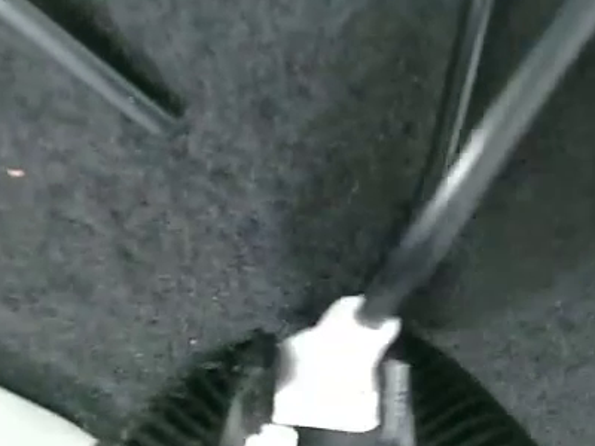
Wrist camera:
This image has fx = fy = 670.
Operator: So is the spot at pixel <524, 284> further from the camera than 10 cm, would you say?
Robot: Yes
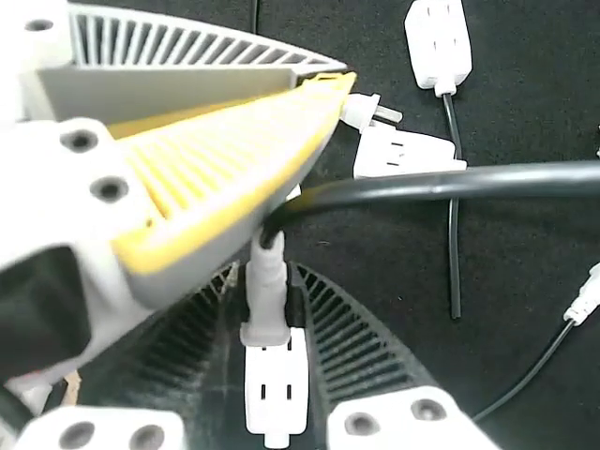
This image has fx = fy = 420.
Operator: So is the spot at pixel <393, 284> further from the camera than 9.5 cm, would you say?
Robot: Yes
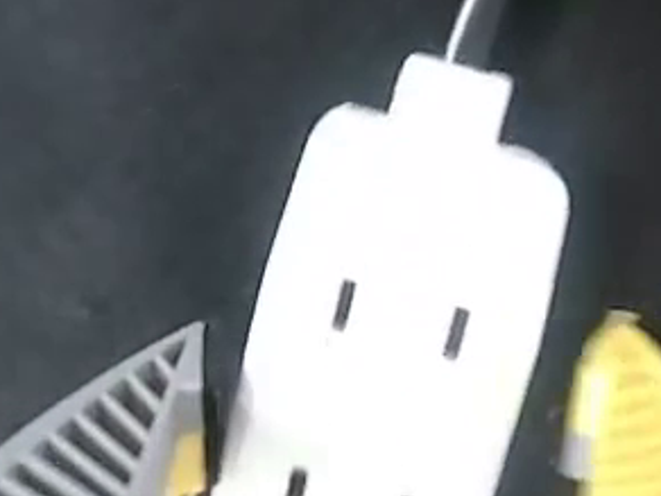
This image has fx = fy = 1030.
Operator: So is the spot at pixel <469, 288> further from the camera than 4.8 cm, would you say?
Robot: Yes
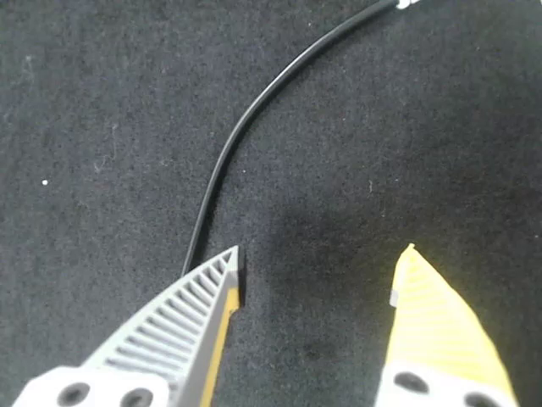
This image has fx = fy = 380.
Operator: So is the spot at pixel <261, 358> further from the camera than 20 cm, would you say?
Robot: No
